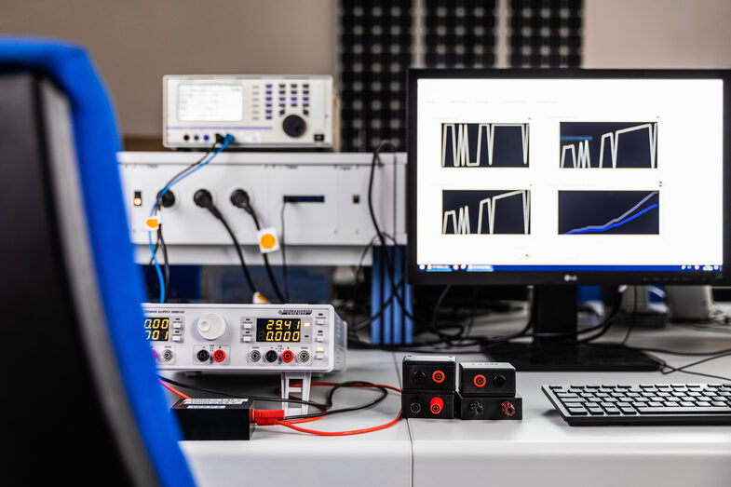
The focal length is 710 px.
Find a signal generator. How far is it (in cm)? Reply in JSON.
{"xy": [248, 111], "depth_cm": 128.0}
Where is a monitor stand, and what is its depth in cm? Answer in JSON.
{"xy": [564, 340], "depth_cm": 124.0}
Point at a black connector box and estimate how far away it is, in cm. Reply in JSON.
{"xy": [215, 418], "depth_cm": 86.5}
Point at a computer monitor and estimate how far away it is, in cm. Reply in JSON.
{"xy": [567, 189], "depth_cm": 114.6}
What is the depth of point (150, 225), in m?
1.25
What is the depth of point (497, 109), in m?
1.14
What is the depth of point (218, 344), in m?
0.95
